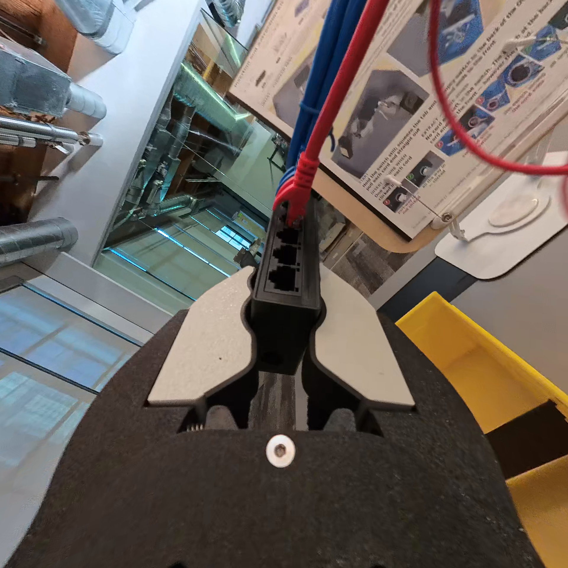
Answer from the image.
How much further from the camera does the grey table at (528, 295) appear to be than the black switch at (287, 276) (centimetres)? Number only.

20.9

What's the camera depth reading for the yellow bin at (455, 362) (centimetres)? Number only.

32.8

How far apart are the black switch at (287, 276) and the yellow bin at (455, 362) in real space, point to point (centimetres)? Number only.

34.8

